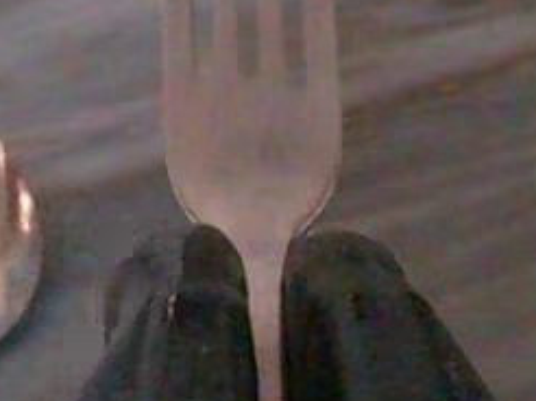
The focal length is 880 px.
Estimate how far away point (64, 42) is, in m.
0.322
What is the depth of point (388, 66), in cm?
28.1
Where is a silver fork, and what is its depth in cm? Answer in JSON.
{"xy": [251, 134], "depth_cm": 12.1}
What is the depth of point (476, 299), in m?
0.201
